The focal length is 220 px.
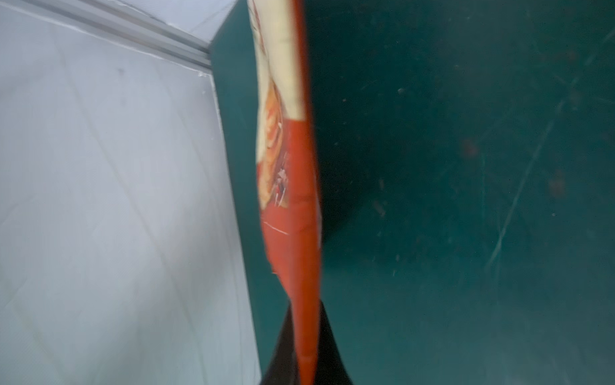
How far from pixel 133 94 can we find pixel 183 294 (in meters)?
0.243

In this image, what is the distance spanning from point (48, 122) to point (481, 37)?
0.369 metres

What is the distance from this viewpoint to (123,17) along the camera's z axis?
25.7cm

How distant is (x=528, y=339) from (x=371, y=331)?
0.285 feet

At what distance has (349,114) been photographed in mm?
170

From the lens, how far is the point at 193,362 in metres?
0.260

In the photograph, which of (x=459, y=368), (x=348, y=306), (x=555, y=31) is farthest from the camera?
(x=348, y=306)

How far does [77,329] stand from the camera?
208mm

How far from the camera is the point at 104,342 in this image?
21.8 centimetres

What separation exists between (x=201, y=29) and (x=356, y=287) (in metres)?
0.363

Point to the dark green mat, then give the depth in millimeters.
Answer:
[475,164], 121 millimeters

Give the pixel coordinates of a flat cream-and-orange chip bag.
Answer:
(291, 184)

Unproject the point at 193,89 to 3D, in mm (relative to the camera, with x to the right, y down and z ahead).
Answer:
(-173, -145, 333)

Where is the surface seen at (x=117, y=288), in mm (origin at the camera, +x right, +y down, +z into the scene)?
(-197, 92, 234)

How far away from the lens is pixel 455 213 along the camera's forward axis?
128 millimetres

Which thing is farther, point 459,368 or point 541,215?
point 459,368

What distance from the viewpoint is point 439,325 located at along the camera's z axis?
0.449 ft

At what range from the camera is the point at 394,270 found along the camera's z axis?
153mm

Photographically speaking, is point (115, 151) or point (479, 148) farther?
point (115, 151)
